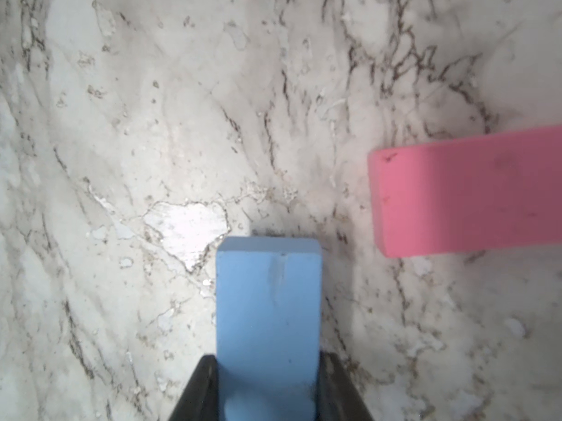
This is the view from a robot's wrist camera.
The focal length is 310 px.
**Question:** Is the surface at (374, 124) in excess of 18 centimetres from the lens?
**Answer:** nope

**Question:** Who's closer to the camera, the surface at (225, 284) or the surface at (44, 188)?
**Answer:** the surface at (225, 284)

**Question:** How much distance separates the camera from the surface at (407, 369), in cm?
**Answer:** approx. 10.8 centimetres

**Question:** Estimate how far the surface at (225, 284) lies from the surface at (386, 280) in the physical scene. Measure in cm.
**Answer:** approx. 5.4 centimetres

